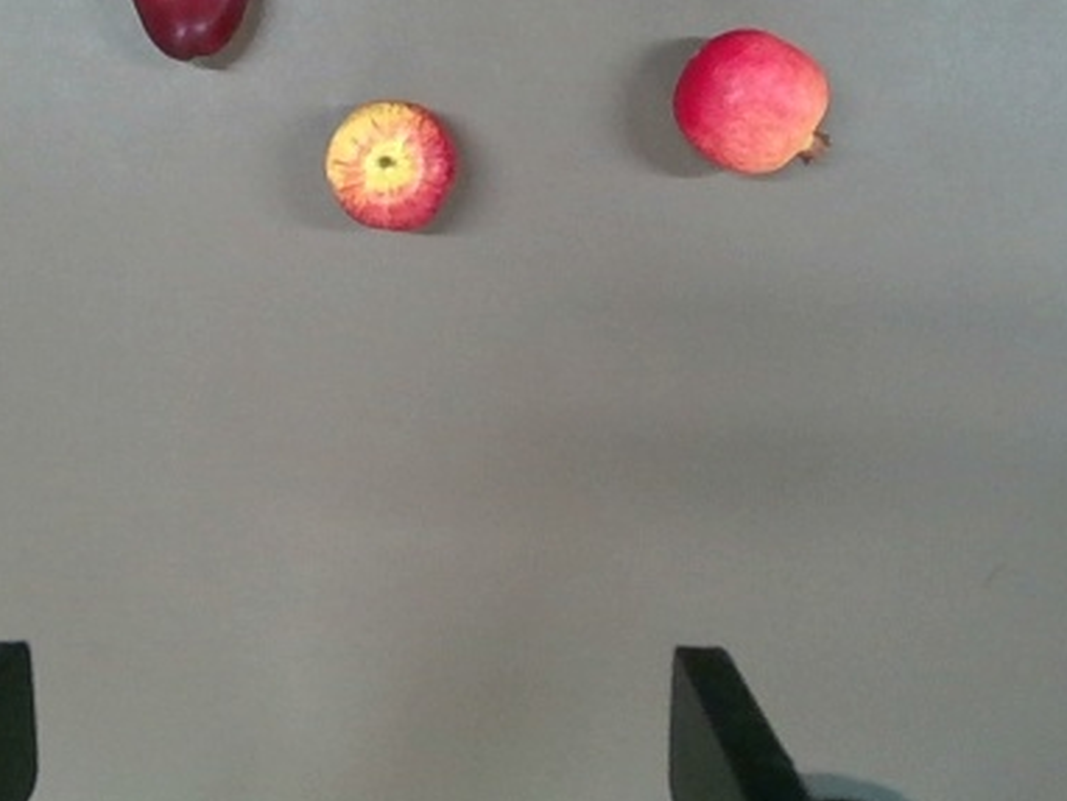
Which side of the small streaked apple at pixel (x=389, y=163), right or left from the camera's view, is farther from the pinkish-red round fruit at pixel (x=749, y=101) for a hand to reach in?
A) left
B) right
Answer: A
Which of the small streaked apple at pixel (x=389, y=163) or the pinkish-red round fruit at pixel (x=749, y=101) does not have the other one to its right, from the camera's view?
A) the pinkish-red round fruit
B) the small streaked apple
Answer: A
